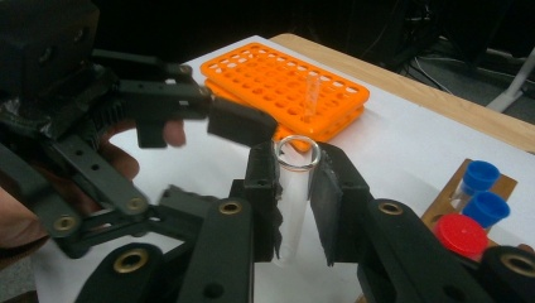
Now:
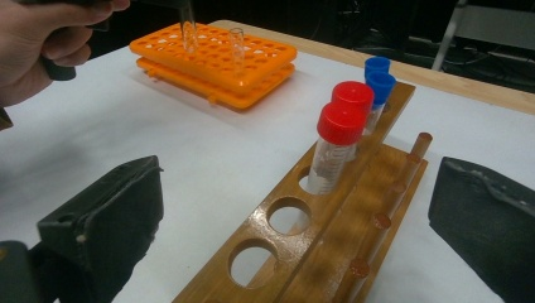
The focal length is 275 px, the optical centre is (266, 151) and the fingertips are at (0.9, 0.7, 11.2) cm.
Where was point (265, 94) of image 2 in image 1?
[330, 137]
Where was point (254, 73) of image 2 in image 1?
[324, 118]
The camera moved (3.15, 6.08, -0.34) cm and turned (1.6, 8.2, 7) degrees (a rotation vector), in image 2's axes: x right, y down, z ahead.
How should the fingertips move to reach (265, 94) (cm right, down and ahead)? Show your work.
In image 1: (330, 137)
Lens distortion: small
Corrected for the turn = (330, 137) rotated by (-1.6, -8.2, -7) degrees = (288, 140)
Parallax in y = 140 − 94 = 46 px
Pixels from centre = 140 − 151 = -11 px
Depth = (focal length × move down − pixels from centre × move ahead) / parallax = (275 × 6.08 − (-11) × (-0.34)) / 46 = (1672 − 3.74) / 46 = 1668.26 / 46 = 36.3 cm
Right of the camera = (x − centre x) × depth / focal length = (265 − 266) × 36.3 / 275 = -0.1 cm
Down from the camera = (y − centre y) × depth / focal length = (94 − 151) × 36.3 / 275 = -7.5 cm
Offset = (right, down, depth) − fingertips = (-0.1, -7.5, 36.3) − (0.9, 0.7, 11.2) = (-1.0, -8.2, 25.1) cm
Between the fingers? no
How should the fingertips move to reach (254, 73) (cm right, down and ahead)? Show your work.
In image 1: (324, 118)
Lens distortion: small
Corrected for the turn = (324, 118) rotated by (-1.6, -8.2, -7) degrees = (280, 122)
Parallax in y = 122 − 73 = 49 px
Pixels from centre = 122 − 151 = -29 px
Depth = (focal length × move down − pixels from centre × move ahead) / parallax = (275 × 6.08 − (-29) × (-0.34)) / 49 = (1672 − 9.86) / 49 = 1662.14 / 49 = 33.9 cm
Right of the camera ≈ -1.6 cm
Down from the camera ≈ -9.5 cm
Offset = (right, down, depth) − fingertips = (-1.6, -9.5, 33.9) − (0.9, 0.7, 11.2) = (-2.5, -10.2, 22.7) cm
Between the fingers? no
